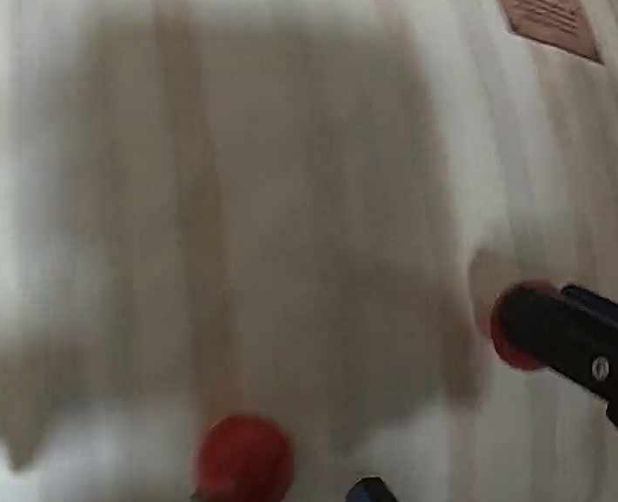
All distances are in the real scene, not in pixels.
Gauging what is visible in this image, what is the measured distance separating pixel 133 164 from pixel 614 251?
0.685ft

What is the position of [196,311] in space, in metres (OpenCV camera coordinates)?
(-0.031, 0.017, 0.144)

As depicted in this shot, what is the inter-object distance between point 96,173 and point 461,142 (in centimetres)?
12.8

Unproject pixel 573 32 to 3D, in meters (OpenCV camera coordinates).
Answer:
(0.146, -0.117, 0.241)

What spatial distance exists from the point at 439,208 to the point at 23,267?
0.134m

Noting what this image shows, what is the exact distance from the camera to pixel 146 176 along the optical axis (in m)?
0.145

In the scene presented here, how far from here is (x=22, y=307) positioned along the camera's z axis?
12.6 centimetres

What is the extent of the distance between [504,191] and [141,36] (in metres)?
0.139

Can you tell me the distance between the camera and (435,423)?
0.549 ft

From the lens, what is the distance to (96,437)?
128 mm

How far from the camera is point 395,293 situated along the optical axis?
168mm

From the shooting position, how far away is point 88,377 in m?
0.130

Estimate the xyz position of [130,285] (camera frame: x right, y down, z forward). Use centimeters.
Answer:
(-4.8, 0.9, 13.8)

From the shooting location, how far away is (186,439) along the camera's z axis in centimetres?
13.7

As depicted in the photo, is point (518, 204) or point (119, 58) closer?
point (119, 58)

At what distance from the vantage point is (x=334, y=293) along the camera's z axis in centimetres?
16.0

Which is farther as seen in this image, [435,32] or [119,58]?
[435,32]

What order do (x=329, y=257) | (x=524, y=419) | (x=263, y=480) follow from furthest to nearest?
(x=524, y=419)
(x=329, y=257)
(x=263, y=480)

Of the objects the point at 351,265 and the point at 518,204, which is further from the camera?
the point at 518,204

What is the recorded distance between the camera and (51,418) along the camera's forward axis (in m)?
0.124

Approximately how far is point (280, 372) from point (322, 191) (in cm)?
5.6

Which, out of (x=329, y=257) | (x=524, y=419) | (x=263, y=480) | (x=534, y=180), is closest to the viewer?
(x=263, y=480)

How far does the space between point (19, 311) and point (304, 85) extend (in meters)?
0.112
